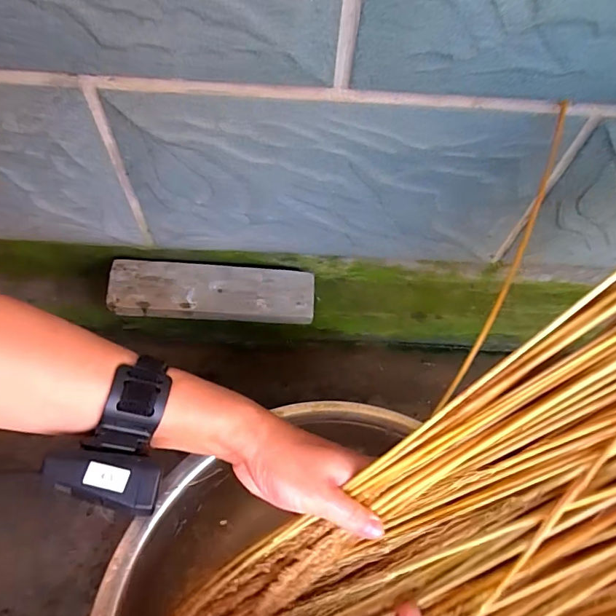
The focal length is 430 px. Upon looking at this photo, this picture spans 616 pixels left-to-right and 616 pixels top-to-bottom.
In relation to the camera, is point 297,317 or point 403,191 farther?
point 297,317

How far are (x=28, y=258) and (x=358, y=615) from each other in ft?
1.70

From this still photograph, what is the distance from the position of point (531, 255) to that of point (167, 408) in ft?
1.43

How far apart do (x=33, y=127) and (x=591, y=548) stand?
1.696ft

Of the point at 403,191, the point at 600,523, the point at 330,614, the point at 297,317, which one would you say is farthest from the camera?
the point at 297,317

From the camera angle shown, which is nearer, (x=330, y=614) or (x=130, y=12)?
(x=130, y=12)

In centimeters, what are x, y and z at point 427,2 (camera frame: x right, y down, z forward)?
(7.7, -19.7, 27.9)

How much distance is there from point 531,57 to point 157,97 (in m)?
0.28

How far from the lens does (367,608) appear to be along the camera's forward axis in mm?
320

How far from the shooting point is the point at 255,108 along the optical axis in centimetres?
35.6

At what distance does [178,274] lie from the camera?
1.716 feet

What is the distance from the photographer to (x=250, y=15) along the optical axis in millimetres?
288

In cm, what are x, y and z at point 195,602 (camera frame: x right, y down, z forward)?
(-9.4, 24.7, 36.6)

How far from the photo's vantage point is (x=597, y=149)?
38.4 centimetres

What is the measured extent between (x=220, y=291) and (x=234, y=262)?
1.71 inches

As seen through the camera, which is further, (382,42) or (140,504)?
(382,42)

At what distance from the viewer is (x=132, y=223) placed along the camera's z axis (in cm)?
47.9

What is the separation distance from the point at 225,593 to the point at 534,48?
47.5 cm

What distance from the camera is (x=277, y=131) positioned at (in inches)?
14.55

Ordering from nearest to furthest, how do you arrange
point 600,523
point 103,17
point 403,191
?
point 600,523 → point 103,17 → point 403,191

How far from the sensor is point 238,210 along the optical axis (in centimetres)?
45.3

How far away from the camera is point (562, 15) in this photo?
0.28 m

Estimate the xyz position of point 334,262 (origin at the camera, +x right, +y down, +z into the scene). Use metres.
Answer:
(0.033, -0.056, 0.537)
